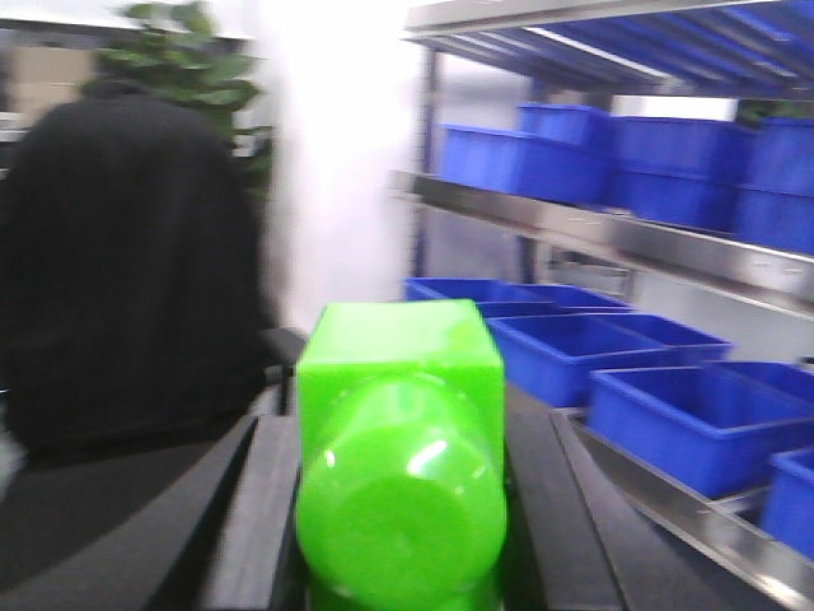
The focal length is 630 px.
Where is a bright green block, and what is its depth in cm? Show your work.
Position in the image: (401, 446)
Endpoints: (302, 455), (504, 455)
Apparent span = 504 - 302 = 202 px
Actual span ≈ 2.7 cm
Distance from the camera = focal length * actual span / apparent span = 630 * 2.7 / 202 = 8.4 cm
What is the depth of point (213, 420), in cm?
133.5
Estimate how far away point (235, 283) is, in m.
1.325
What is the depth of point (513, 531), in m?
0.084
